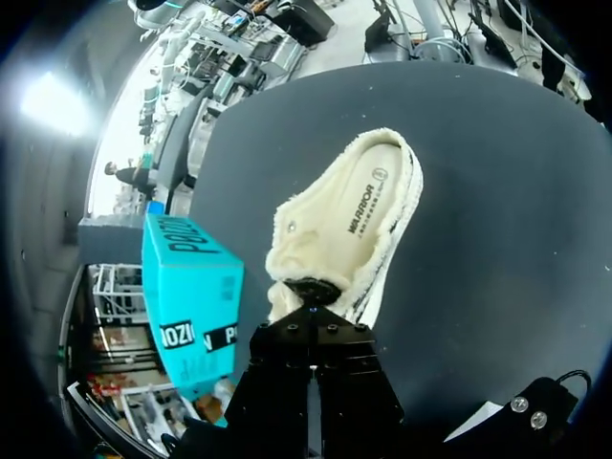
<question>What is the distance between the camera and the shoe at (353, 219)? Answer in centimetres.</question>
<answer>18.9 centimetres, roughly.</answer>
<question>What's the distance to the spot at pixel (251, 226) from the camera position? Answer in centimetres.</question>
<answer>Maybe 34.6 centimetres.</answer>
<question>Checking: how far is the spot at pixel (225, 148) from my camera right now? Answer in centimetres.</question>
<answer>Close to 46.3 centimetres.</answer>
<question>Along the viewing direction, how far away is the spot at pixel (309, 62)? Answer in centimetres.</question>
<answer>About 141.8 centimetres.</answer>
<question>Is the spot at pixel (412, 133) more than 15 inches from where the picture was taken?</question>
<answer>no</answer>
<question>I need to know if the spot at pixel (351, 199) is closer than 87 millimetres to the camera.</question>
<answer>no</answer>
